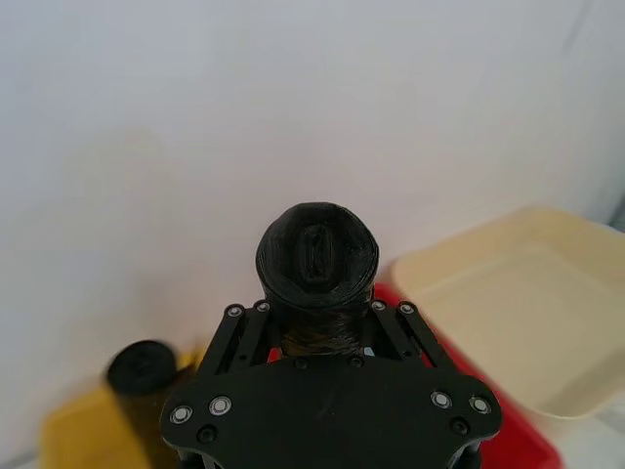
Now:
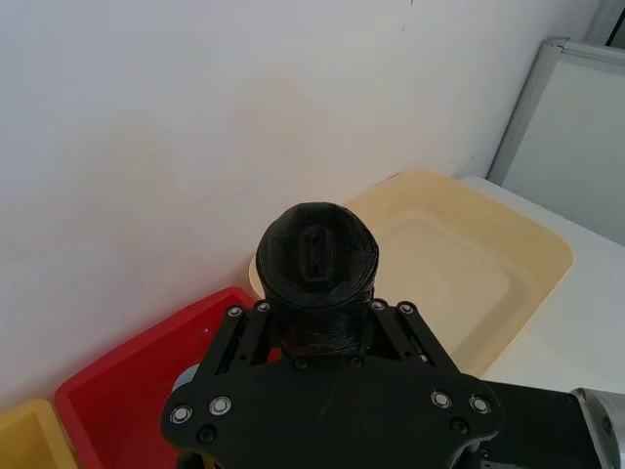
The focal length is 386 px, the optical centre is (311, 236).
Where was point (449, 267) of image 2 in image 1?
[612, 305]
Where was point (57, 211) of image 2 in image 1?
[320, 192]
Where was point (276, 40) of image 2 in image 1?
[487, 81]
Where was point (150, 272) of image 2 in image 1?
hidden
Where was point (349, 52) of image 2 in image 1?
[539, 93]
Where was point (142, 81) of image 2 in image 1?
[395, 105]
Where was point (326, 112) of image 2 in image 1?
[510, 143]
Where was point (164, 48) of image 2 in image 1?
[415, 83]
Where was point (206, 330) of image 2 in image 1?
hidden
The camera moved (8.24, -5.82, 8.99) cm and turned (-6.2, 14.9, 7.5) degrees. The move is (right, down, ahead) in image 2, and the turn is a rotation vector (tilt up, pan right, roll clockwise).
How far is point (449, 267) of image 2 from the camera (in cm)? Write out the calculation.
In image 1: (612, 305)
Lens distortion: small
With the camera's turn undone = (612, 305) rotated by (6.2, -14.9, -7.5) degrees = (477, 228)
Shift in y = 228 - 267 = -39 px
Pixels from centre = 228 - 236 = -8 px
Depth = (focal length × move down - pixels from centre × move ahead) / shift = (386 × (-5.82) - (-8) × 8.99) / (-39) = (-2246.52 - (-71.92)) / (-39) = -2174.6 / (-39) = 55.8 cm
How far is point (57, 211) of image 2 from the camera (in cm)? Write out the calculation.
In image 1: (320, 192)
Lens distortion: small
With the camera's turn undone = (320, 192) rotated by (6.2, -14.9, -7.5) degrees = (208, 153)
Shift in x = 208 - 57 = 151 px
Pixels from centre = 208 - 311 = -103 px
Depth = (focal length × move right - pixels from centre × move ahead) / shift = (386 × 8.24 - (-103) × 8.99) / 151 = (3180.64 - (-925.97)) / 151 = 4106.61 / 151 = 27.2 cm
